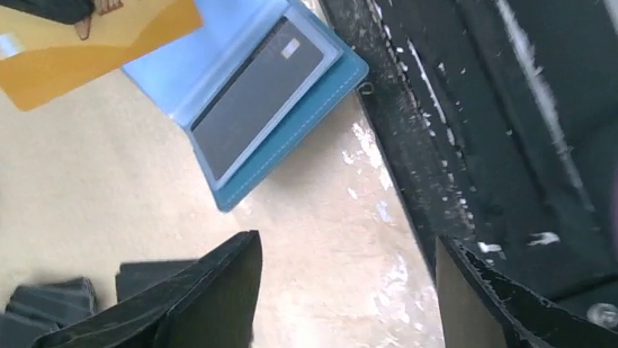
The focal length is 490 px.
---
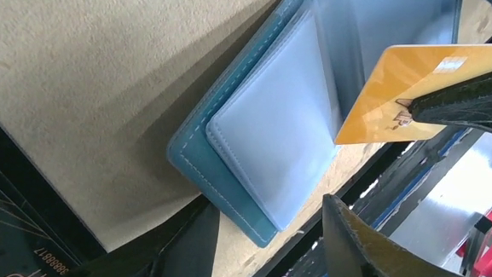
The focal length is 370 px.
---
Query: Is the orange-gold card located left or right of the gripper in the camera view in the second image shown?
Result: right
